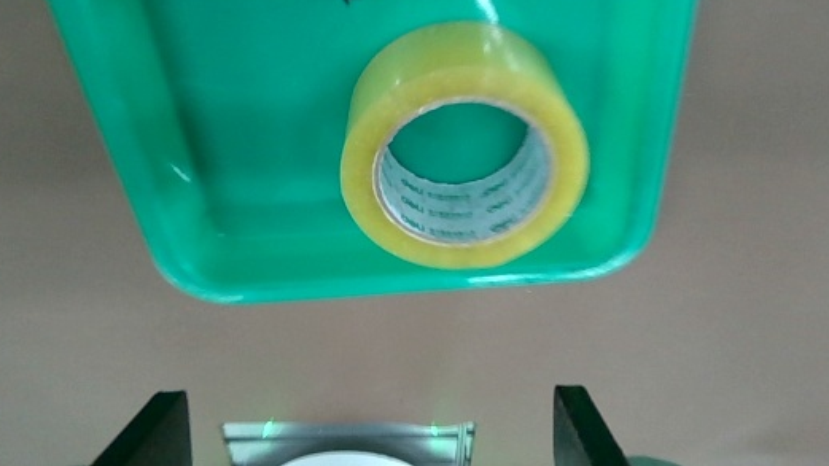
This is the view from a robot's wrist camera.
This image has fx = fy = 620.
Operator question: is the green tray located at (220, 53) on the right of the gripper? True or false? false
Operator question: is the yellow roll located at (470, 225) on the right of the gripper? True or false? true
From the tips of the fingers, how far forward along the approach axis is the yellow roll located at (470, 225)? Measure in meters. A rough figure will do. 0.15 meters
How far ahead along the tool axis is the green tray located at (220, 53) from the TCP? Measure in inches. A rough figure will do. 5 inches
